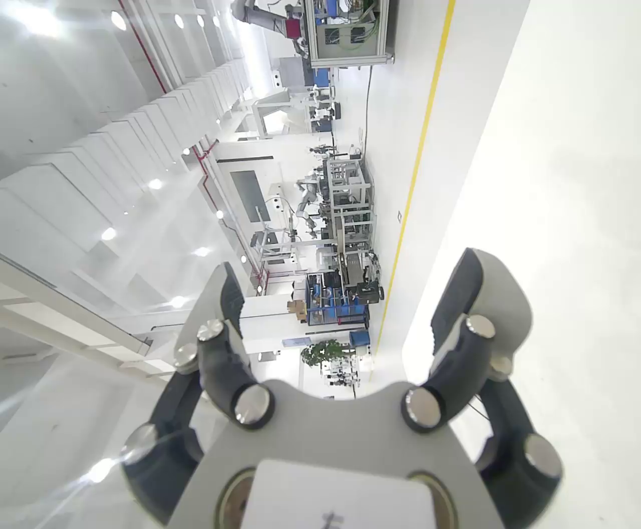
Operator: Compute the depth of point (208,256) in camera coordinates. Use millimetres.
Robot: 5275 millimetres
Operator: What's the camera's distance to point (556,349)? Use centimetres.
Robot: 23.0 centimetres
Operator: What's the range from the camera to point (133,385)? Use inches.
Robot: 165.2 inches
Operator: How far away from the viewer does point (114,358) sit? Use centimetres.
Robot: 392.7 centimetres
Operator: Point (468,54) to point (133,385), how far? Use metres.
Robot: 6.632 metres
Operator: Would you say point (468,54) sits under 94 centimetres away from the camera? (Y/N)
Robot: N
